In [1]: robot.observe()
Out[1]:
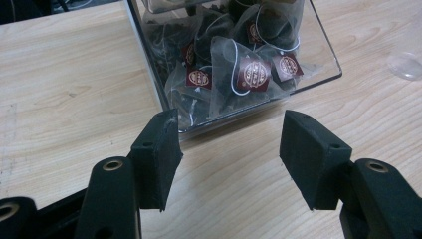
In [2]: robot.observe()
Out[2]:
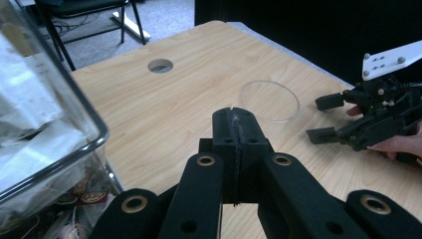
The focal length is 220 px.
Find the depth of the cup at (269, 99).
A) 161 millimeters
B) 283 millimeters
B
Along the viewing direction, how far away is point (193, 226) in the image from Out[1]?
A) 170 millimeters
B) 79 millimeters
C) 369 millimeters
A
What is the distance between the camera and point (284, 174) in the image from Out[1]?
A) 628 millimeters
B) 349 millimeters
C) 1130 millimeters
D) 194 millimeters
D
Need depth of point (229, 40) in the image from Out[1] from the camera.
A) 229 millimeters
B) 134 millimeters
B
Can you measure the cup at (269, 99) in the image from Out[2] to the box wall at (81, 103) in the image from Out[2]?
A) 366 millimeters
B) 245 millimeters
B
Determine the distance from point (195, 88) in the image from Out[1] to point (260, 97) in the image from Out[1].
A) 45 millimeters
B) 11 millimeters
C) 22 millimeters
A
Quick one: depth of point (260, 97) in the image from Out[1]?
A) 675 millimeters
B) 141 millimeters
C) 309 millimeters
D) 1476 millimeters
B
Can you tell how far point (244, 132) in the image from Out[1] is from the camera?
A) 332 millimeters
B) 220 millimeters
B
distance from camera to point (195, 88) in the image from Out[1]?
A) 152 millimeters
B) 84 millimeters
A
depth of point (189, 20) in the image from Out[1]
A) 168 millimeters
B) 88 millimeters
A
